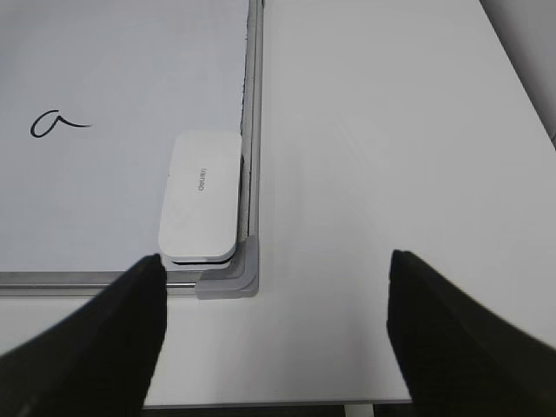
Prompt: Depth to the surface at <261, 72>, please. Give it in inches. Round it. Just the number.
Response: 19

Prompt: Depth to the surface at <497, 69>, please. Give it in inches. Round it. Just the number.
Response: 19

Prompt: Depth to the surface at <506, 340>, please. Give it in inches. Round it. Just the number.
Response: 3

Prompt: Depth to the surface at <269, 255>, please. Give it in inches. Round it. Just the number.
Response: 14

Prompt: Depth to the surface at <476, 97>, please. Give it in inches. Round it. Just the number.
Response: 18

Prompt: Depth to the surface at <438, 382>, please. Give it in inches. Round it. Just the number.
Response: 4

